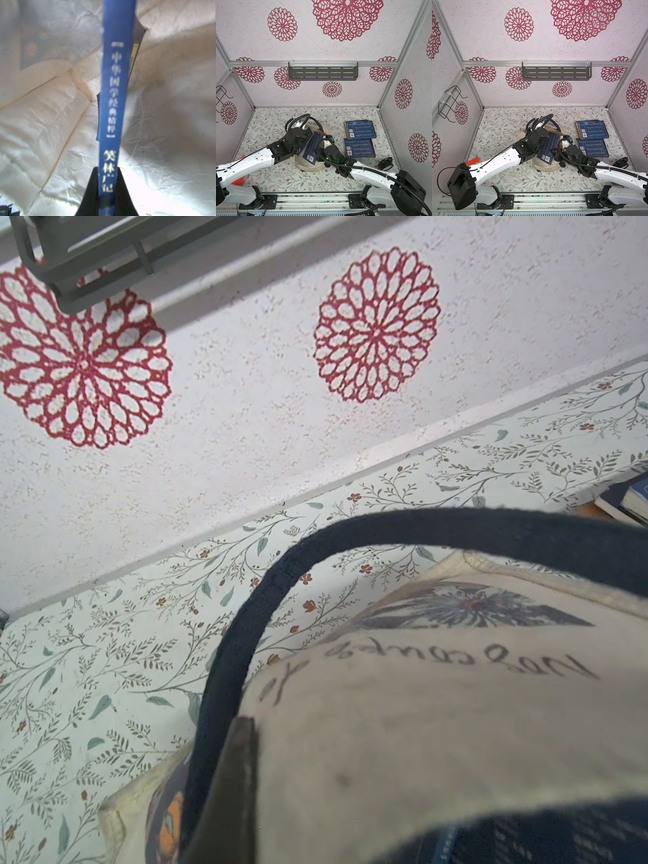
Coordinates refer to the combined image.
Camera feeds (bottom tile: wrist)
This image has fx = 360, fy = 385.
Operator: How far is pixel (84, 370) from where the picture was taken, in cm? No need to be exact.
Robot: 39 cm
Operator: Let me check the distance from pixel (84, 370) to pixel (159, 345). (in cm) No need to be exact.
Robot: 9 cm
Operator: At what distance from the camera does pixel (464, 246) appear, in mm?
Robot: 453 mm
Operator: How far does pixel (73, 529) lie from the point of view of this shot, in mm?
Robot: 514 mm
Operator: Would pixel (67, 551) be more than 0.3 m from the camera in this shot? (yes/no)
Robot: Yes
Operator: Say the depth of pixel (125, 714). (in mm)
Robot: 390 mm
